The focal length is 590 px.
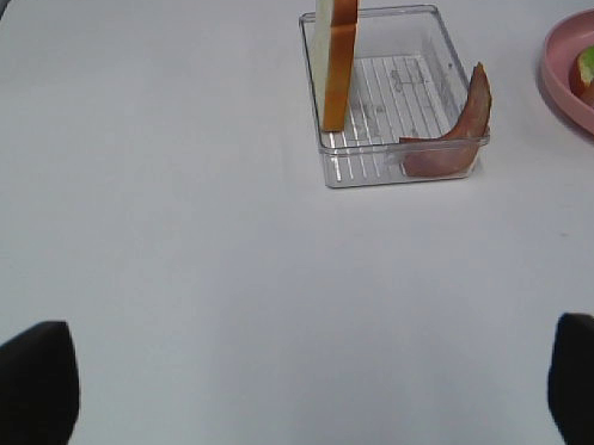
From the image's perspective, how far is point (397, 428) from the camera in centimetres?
36.1

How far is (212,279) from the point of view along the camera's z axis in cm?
43.2

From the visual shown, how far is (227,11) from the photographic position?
65.3 cm

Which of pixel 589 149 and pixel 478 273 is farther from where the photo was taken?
pixel 589 149

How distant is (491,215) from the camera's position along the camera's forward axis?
0.464 m

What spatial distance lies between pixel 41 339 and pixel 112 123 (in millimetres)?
463

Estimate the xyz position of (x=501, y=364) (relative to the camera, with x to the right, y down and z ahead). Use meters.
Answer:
(0.133, 0.092, 0.386)

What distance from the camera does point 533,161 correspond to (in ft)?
1.642

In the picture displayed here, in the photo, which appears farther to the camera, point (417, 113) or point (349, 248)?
point (417, 113)

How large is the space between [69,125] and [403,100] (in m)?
0.307

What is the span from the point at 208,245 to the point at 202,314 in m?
0.060

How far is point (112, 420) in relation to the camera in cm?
37.0

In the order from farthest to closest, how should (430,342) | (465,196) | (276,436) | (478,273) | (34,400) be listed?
(465,196) > (478,273) > (430,342) > (276,436) > (34,400)

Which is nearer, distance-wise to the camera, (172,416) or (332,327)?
(172,416)

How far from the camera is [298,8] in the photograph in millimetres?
654

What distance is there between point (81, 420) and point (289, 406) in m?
0.127

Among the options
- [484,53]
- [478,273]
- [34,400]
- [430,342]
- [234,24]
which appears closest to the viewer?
[34,400]

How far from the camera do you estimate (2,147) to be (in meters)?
0.523

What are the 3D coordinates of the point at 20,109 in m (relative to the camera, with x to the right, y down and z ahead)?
(-0.255, -0.105, 0.554)

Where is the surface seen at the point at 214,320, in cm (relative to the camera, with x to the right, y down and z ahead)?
(-5.7, 6.7, 41.1)

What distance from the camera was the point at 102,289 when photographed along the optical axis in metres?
0.429

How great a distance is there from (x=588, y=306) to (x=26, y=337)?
39.5 centimetres

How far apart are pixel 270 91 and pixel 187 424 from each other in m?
0.322
